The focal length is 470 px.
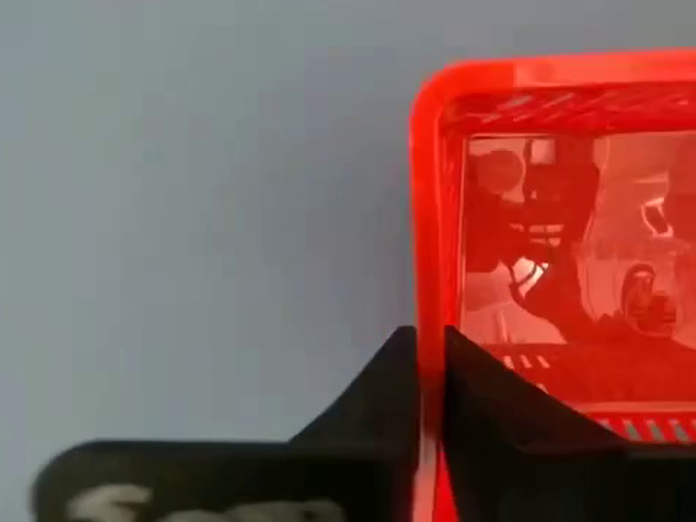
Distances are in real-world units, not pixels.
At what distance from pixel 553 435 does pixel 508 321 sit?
0.256 ft

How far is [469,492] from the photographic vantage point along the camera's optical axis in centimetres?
7.3

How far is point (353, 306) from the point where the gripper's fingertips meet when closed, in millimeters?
39

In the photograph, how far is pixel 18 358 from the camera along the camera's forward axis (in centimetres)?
16.9

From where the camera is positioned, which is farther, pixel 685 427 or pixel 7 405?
pixel 7 405

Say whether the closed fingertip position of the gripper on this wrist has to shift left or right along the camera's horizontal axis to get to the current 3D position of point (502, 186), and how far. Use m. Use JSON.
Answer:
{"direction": "right", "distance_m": 0.024}

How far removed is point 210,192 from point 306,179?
2.9 cm

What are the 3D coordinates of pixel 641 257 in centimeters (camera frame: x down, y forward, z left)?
(-0.1, 12.3, -8.1)

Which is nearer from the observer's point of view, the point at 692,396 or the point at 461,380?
the point at 461,380

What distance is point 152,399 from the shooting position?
16.6 centimetres

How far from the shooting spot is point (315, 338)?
0.15 m

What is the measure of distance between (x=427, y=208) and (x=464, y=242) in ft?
0.18

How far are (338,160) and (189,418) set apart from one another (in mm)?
104

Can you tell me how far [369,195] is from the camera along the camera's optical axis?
133 millimetres

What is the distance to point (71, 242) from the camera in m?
0.15

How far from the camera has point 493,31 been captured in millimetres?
115

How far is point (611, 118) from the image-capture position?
10.7 centimetres

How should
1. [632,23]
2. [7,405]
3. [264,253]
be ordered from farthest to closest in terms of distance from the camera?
1. [7,405]
2. [264,253]
3. [632,23]

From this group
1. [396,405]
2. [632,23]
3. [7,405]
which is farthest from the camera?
[7,405]

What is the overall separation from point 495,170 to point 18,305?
159 millimetres

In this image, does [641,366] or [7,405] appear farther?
[7,405]

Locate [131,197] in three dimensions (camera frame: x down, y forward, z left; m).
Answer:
(-0.019, 0.144, 0.065)

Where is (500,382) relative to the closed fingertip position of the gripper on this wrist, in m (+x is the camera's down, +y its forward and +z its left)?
(0.001, -0.035, -0.007)

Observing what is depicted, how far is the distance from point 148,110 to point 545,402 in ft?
0.41

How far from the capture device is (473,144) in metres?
0.12

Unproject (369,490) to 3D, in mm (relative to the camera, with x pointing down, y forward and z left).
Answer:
(17, 35, -2)

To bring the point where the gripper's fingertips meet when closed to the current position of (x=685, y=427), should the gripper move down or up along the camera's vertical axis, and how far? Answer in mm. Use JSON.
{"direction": "down", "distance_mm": 27}
